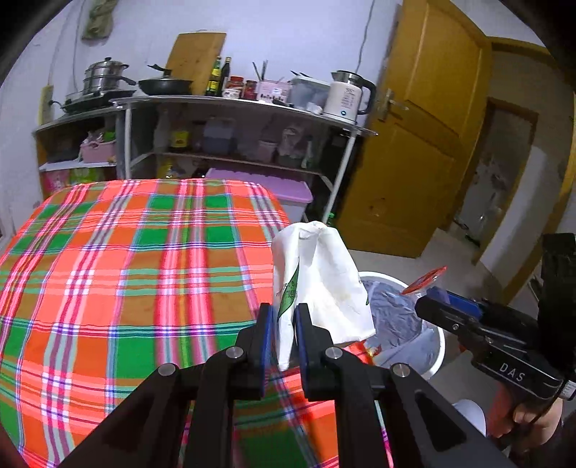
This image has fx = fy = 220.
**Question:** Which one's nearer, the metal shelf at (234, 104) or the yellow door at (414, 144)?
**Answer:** the metal shelf

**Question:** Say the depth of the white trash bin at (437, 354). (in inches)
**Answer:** about 11.1 inches

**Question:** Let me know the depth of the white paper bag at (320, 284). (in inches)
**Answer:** about 5.6 inches

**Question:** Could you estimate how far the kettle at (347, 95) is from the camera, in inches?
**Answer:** about 27.9 inches

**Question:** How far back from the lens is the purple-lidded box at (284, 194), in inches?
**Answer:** about 40.0 inches

